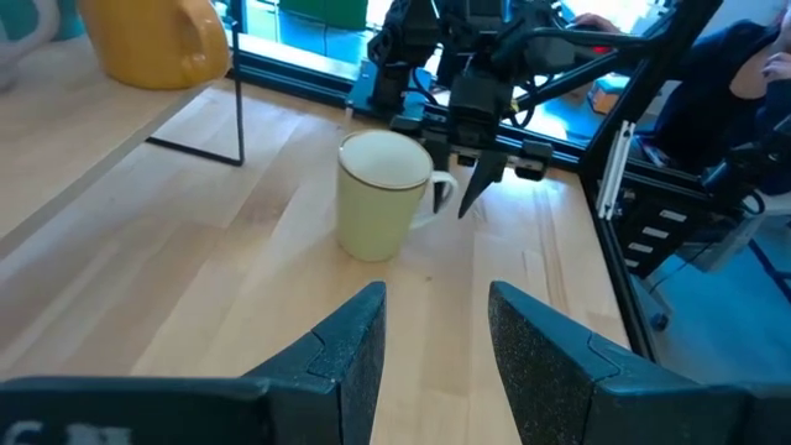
Prompt: Which is horizontally closer to the right edge of the image, the orange mug located at <157, 37> or the cream mug located at <386, 166>?
Response: The cream mug.

Prompt: If the cream mug located at <386, 166> were pushed directly away from the orange mug located at <157, 37>, would it move to the right or left in the image?
Response: Right.

